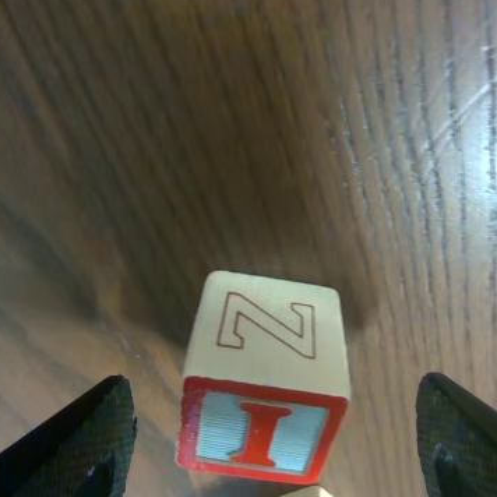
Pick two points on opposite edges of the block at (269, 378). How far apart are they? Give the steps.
Actual size: about 2.9 cm
Endpoints: (184, 367), (349, 390)
Size in pixels = sqrt((349 - 184)^2 + (390 - 367)^2) = 167 px
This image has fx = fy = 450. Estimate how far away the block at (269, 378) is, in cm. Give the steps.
Distance from the camera = focal length * actual size / size in pixels = 450 * 2.9 / 167 = 7.8 cm
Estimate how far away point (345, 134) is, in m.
0.083
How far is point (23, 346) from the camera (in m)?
0.118
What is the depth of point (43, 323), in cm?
11.3
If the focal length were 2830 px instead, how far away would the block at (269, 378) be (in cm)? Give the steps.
Distance from the camera = focal length * actual size / size in pixels = 2830 * 2.9 / 167 = 49.1 cm
